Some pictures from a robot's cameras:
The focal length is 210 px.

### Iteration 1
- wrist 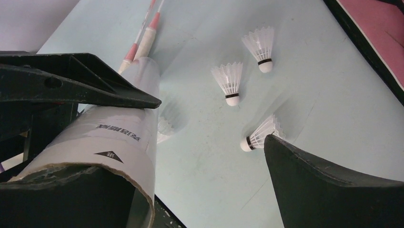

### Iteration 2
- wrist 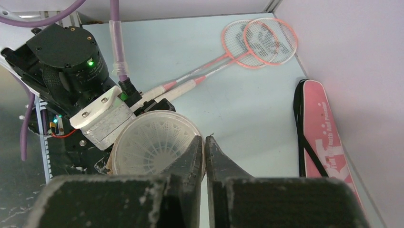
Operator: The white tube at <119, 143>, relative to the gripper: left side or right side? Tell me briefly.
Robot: My answer: left.
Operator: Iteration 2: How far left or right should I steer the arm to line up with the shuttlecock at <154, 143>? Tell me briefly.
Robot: Just about 4 cm to the left.
